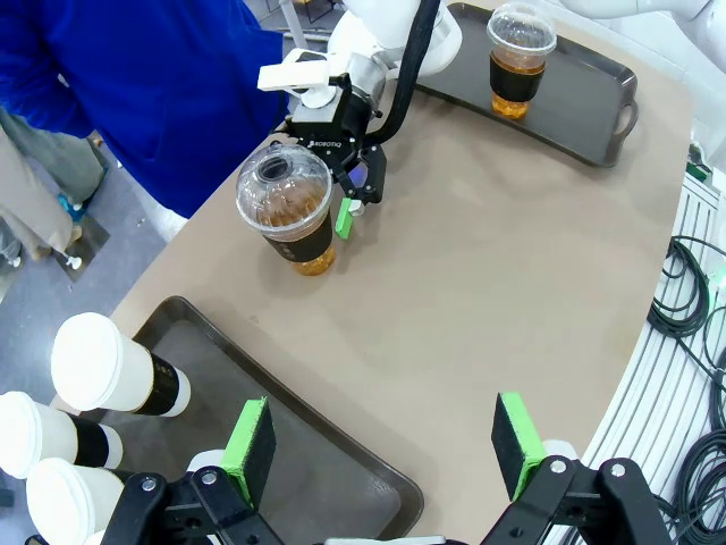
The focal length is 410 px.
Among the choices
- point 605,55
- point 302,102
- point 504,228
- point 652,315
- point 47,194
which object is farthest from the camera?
point 47,194

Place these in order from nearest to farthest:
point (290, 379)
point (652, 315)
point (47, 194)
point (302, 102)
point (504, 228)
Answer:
point (302, 102) < point (290, 379) < point (504, 228) < point (652, 315) < point (47, 194)

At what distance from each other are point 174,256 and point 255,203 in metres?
0.248

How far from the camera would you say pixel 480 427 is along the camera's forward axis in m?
0.409

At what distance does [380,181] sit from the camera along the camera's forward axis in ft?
1.370

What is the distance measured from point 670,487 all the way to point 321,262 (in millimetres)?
634

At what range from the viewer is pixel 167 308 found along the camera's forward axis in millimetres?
477

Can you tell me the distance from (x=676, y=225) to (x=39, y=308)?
92.30 inches

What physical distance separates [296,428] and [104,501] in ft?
0.723

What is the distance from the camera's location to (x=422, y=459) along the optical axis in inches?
15.84

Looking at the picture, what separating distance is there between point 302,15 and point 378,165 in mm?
2383

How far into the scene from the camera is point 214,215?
554 millimetres

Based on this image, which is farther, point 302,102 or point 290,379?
point 290,379

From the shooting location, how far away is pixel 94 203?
1.722m

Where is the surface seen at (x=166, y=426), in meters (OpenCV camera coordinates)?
(-0.239, 0.180, 0.440)

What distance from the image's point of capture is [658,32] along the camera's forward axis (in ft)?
2.579

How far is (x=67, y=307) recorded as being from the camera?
4.965ft

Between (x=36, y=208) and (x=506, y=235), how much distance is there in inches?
70.04

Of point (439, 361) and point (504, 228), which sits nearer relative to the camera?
point (439, 361)

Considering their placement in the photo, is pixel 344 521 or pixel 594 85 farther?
pixel 594 85

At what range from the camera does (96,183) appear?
171.2 cm

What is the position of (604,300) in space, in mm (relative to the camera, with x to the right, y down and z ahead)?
(297, 27, 445)

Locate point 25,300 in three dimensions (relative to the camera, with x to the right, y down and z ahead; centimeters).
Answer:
(-168.2, 10.9, 155.7)
